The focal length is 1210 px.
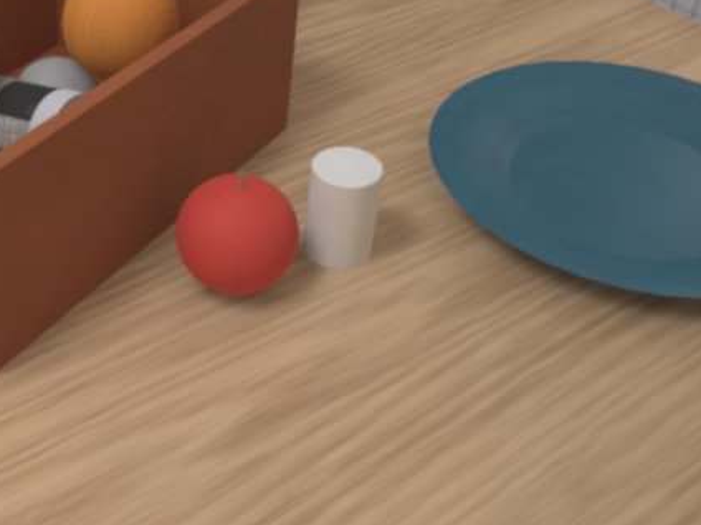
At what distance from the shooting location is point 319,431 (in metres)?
0.60

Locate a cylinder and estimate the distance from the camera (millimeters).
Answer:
(341, 207), 677 millimeters

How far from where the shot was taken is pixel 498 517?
1.889ft

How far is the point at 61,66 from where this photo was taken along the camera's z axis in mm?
736

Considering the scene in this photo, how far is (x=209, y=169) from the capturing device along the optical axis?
2.414ft

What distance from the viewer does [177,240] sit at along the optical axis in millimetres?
658

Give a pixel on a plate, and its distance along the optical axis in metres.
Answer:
(640, 179), 0.807 metres

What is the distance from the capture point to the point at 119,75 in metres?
0.62

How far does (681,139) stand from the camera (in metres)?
0.85
